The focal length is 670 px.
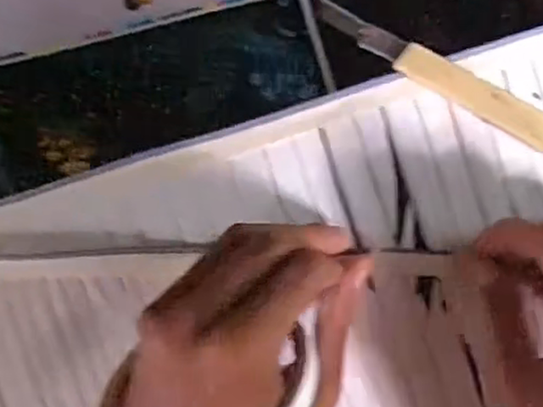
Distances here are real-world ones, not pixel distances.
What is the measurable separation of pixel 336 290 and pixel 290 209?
0.049 metres

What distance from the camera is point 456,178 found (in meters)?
0.317

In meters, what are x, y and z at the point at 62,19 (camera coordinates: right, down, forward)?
(-0.129, -0.119, 0.475)

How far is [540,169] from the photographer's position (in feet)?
1.030

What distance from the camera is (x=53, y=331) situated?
12.77 inches

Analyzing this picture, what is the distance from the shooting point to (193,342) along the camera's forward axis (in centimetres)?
24.1

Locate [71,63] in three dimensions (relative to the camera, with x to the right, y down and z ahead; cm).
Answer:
(-12.3, -9.1, 47.4)

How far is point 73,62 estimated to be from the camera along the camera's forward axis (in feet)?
1.556

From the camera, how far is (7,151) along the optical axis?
0.477 meters

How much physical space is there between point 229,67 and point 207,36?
2.5 cm

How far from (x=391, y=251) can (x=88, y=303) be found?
5.43 inches

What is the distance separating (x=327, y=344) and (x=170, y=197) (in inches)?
3.89

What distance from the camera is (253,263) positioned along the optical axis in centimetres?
25.8

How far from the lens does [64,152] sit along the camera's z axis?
1.566 feet

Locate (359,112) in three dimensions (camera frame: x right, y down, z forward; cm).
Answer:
(4.4, -4.4, 32.1)

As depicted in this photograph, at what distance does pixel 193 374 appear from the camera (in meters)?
0.241
